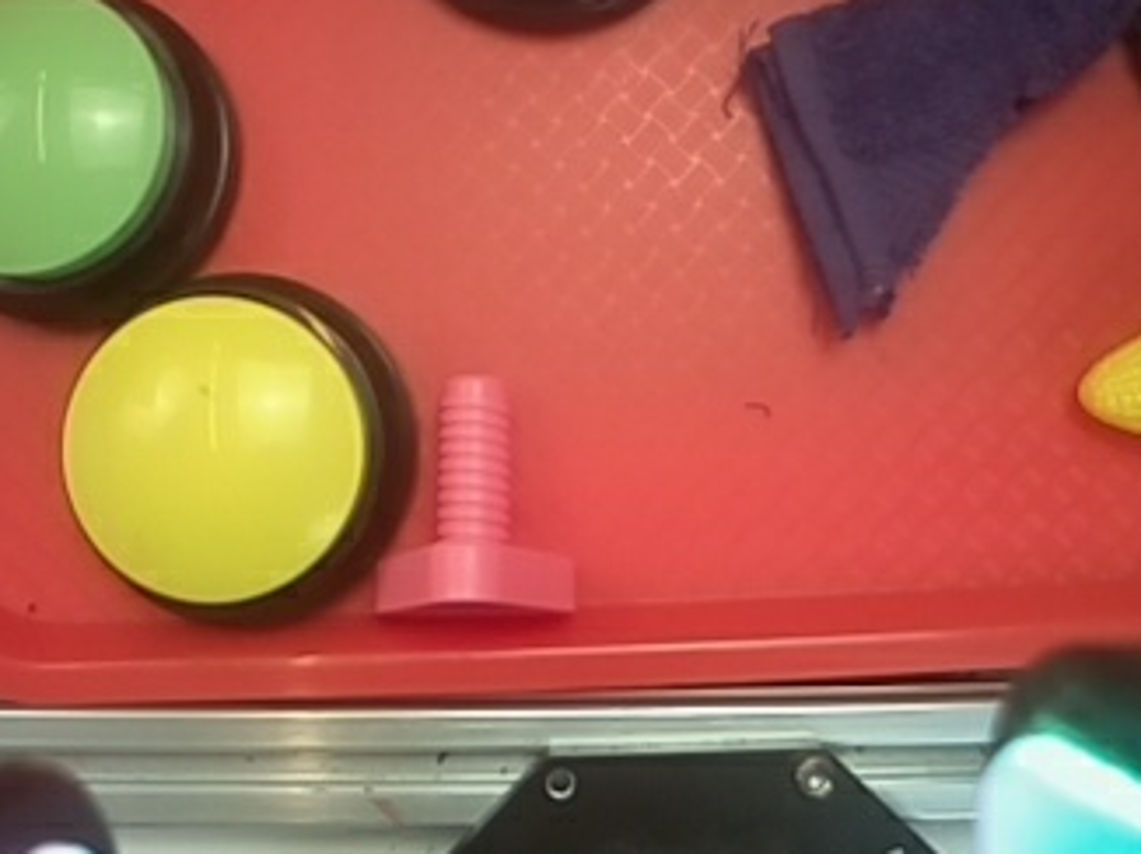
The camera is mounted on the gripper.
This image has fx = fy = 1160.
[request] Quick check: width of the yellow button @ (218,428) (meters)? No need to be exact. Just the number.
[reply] 0.07
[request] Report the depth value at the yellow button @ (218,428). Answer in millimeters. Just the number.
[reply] 259
